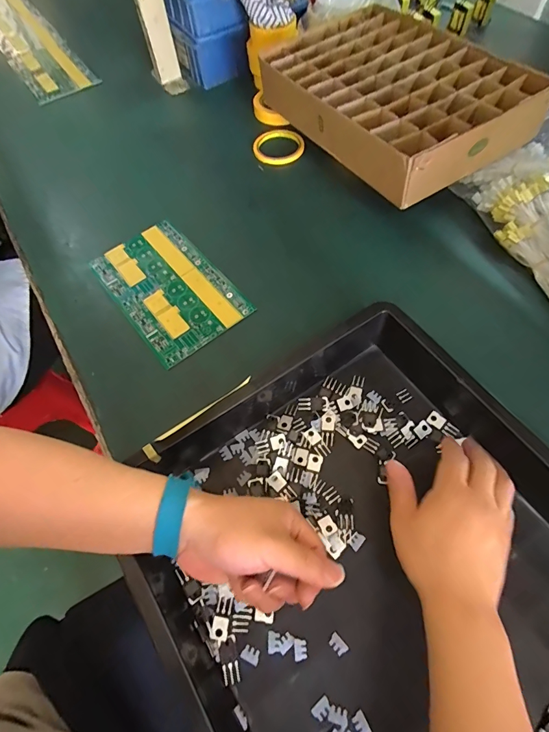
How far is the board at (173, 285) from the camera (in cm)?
54.5
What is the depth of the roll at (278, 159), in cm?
70.5
